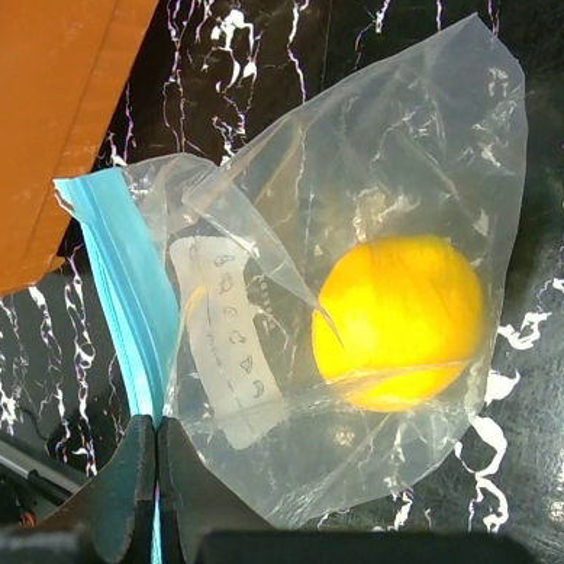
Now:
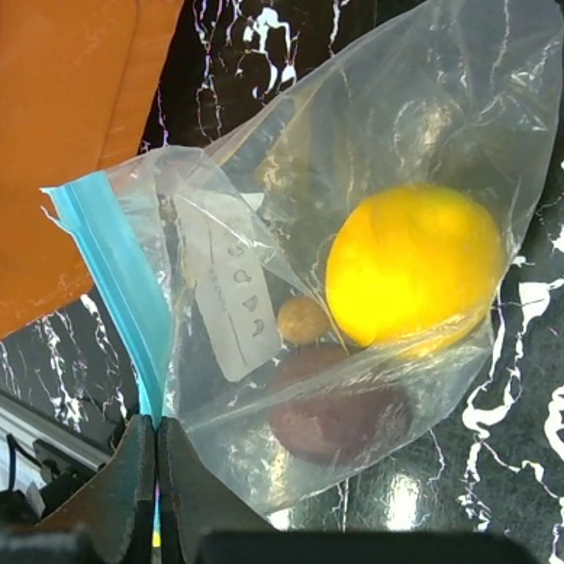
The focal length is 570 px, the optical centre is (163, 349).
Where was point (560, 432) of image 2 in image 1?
[477, 407]
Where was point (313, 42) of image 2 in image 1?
[274, 42]
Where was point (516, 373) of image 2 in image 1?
hidden
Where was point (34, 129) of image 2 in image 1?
[11, 79]
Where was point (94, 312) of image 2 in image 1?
[42, 305]
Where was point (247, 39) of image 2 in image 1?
[214, 38]
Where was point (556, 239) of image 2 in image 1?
[476, 222]
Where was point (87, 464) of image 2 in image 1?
[17, 470]
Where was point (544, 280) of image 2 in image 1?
[465, 260]
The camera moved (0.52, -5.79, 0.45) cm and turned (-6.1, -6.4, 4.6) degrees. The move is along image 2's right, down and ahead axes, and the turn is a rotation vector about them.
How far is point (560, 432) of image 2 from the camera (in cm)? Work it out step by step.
Same point in image 1: (477, 407)
Lens distortion: small
Without the rotation = (477, 407) rotated by (6.1, 6.4, -4.6) degrees = (566, 318)
Disparity in y = 318 − 432 = -114 px
Pixels from centre = 318 − 349 = -31 px
Depth = (focal length × move down − pixels from centre × move ahead) ÷ disparity = (570 × (-5.79) − (-31) × 0.45) ÷ (-114) = (-3300.3 − (-13.95)) ÷ (-114) = -3286.35 ÷ (-114) = 28.8 cm
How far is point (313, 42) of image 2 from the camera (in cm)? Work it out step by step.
Same point in image 1: (274, 42)
Lens distortion: small
Without the rotation = (274, 42) rotated by (6.1, 6.4, -4.6) degrees = (322, -63)
Disparity in y = -63 − 42 = -105 px
Pixels from centre = -63 − 349 = -412 px
Depth = (focal length × move down − pixels from centre × move ahead) ÷ disparity = (570 × (-5.79) − (-412) × 0.45) ÷ (-105) = (-3300.3 − (-185.4)) ÷ (-105) = -3114.9 ÷ (-105) = 29.7 cm
